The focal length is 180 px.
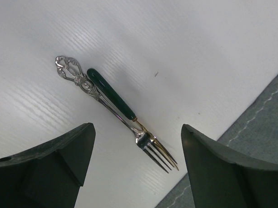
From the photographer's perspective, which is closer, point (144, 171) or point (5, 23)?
point (5, 23)

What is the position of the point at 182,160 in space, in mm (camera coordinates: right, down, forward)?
(68, 90, 275)

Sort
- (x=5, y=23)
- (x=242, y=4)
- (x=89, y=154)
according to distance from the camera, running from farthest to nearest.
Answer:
(x=242, y=4)
(x=5, y=23)
(x=89, y=154)

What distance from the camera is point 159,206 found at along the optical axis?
0.936ft

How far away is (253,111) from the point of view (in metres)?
0.285

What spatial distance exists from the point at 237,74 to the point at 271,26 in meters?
0.083

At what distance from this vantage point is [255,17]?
0.247 m

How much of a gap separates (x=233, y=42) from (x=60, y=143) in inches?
10.09

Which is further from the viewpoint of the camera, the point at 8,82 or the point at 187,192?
the point at 187,192

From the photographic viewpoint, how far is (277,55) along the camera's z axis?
270mm

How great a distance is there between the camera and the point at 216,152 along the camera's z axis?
0.084 meters

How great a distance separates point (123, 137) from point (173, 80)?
0.102 m

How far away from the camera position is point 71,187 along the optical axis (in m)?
0.103

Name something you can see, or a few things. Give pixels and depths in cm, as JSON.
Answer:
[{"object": "dinner table", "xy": [200, 37], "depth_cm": 23.5}]

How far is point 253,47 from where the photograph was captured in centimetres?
25.7

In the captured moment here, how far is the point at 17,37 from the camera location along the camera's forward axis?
189 mm

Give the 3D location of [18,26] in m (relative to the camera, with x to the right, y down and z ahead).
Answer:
(-0.126, -0.080, 0.187)

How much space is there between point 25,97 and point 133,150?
5.90 inches
